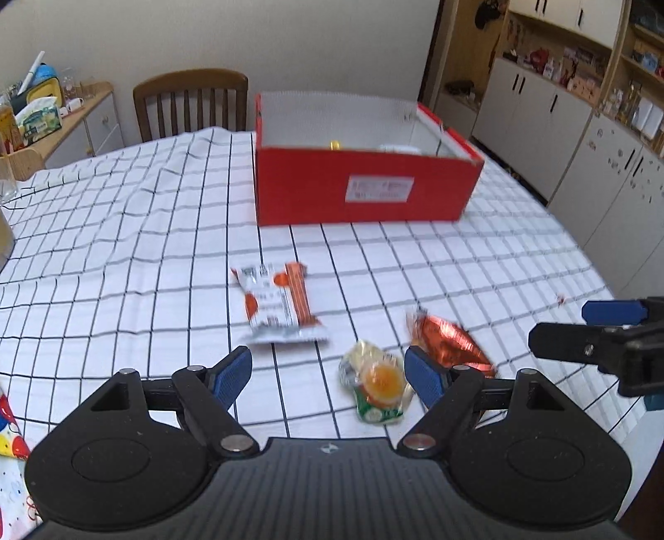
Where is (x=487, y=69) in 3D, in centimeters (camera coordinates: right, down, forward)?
(148.0, -192.4, 212.6)

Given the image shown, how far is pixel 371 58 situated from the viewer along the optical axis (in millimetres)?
1014

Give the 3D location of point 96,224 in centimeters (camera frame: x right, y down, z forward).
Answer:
(-31.6, -7.1, 33.3)

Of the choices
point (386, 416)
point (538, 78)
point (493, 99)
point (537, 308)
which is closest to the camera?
point (386, 416)

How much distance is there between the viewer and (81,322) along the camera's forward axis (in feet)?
0.793

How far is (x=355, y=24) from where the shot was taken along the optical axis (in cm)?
88.4

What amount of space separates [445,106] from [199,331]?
311.1 cm

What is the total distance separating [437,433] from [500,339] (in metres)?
0.277

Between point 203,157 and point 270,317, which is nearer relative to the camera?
point 270,317

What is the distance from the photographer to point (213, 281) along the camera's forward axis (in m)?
0.299

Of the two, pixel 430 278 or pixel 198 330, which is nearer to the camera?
pixel 198 330

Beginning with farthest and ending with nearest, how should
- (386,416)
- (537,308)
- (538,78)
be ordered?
(538,78) > (537,308) > (386,416)

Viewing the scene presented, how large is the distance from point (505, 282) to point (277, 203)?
0.961 ft

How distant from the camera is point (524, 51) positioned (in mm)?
1652

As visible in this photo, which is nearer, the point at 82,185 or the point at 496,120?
the point at 82,185

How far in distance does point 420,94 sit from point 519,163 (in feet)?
4.587

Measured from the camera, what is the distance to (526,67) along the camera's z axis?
159.4cm

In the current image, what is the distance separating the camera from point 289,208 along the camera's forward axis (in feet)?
1.130

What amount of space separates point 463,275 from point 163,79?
1.112 metres

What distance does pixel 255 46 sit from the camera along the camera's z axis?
0.867 m

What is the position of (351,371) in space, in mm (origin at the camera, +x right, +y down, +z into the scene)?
(17, 71, 227)

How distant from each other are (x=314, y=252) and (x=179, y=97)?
100.3cm

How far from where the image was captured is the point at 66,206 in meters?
0.353
